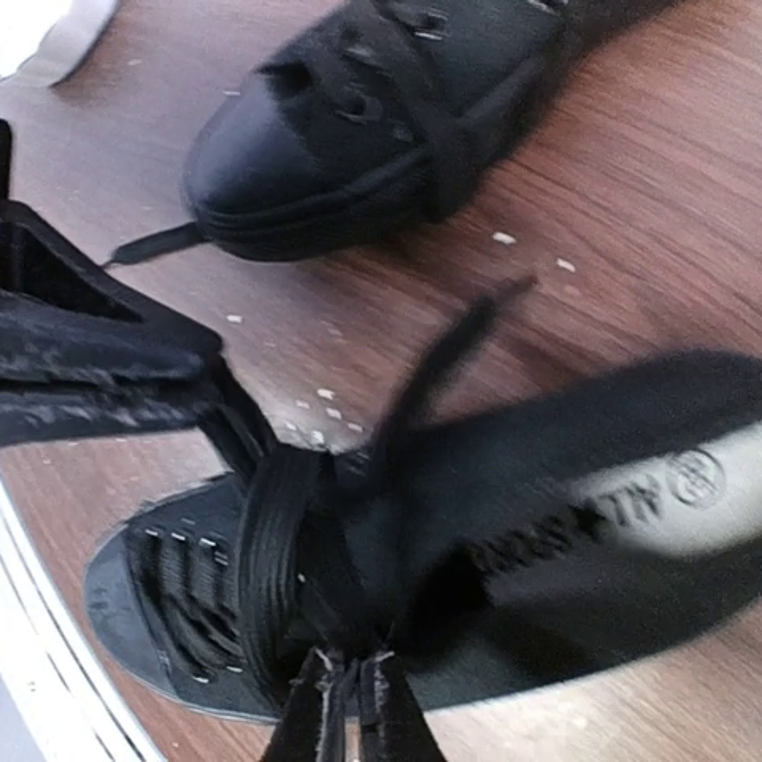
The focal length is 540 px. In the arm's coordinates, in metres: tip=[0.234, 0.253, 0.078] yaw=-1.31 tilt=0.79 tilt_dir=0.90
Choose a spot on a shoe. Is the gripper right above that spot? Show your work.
Shoe: at (551, 538)
Going straight down, the gripper lands at: (470, 595)
Error right in the picture ≈ 0.029 m
Error up in the picture ≈ 0.019 m
Picture right, in the arm's axes = (cos(yaw), sin(yaw)) = (cos(-1.31), sin(-1.31)) = (0.258, -0.966)
Picture up, in the arm's axes = (-sin(yaw), cos(yaw)) = (0.966, 0.258)
Move = error right × picture right + error up × picture up = 0.029 × (0.258, -0.966) + 0.019 × (0.966, 0.258) = (0.026, -0.023) m
New position = tip + move = (0.234, 0.253) + (0.026, -0.023) = (0.260, 0.230) m
Length of the move = √(0.026² + (-0.023)²) = 0.035 m
Lined up (within 0.02 m)? 0.035 ≥ 0.02, so no
